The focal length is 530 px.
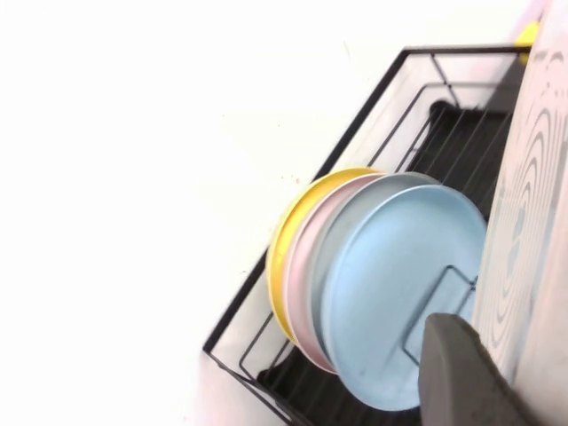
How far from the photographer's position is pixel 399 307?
44.7 cm

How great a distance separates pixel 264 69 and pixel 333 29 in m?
0.091

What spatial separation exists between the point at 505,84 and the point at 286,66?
320mm

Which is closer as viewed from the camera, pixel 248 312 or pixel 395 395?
pixel 395 395

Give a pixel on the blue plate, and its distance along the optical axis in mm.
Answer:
(399, 284), 443 mm

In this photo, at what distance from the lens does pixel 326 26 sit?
54.2cm

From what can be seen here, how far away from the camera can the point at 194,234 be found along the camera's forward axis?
506 millimetres

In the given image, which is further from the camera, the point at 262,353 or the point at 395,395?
the point at 262,353

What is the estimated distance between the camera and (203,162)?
0.498 m

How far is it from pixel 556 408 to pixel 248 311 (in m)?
0.481

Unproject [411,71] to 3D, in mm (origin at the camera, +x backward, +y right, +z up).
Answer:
(-619, 150, 171)

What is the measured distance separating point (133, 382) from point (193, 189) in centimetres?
18.7

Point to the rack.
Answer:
(356, 124)

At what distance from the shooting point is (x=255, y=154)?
52.6 cm

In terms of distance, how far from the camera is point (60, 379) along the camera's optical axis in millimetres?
468

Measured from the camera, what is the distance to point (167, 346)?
510 mm

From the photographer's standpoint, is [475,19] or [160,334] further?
[475,19]

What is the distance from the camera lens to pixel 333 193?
0.470m

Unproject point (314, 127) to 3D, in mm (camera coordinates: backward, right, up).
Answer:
(-557, 35, 97)
